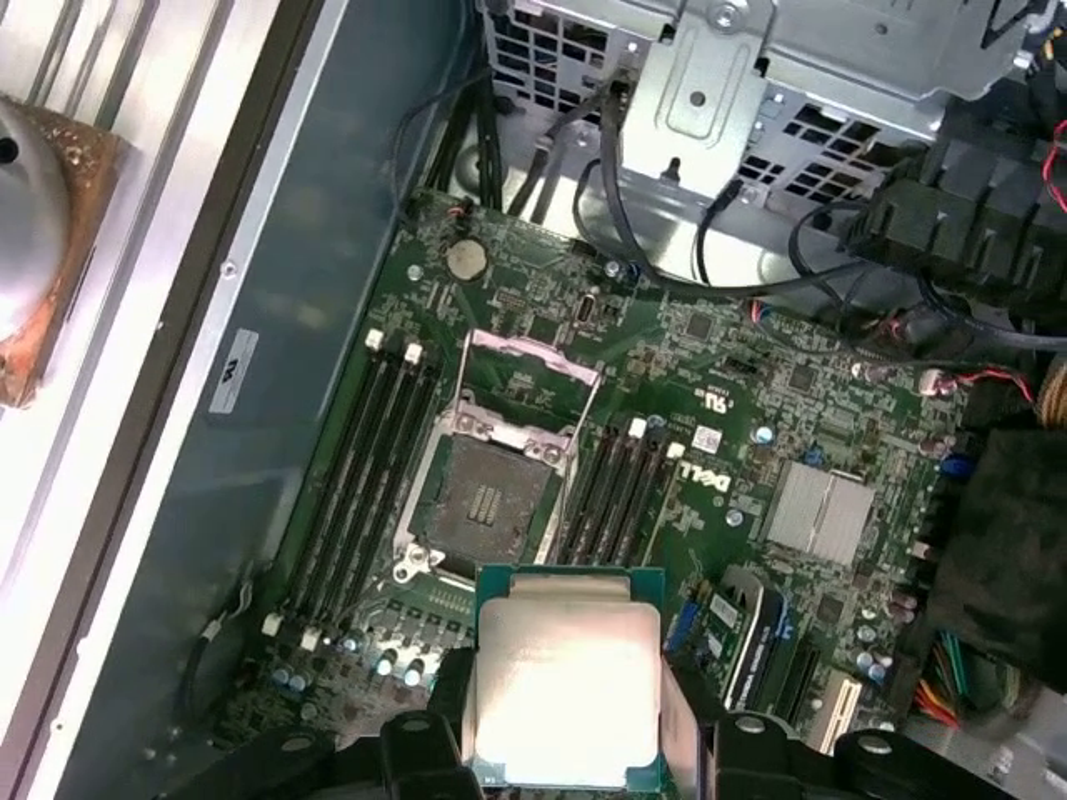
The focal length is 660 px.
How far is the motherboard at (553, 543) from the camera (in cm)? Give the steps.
Actual size ≈ 30.6 cm
Endpoints: (313, 463), (891, 656)
Size in the image = sqrt((891 - 313)^2 + (656 - 463)^2) = 609 px
Distance = focal length * actual size / size in the image = 660 * 30.6 / 609 = 33.2 cm
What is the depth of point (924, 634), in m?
0.312
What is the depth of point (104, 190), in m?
0.358
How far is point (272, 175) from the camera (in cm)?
18.8
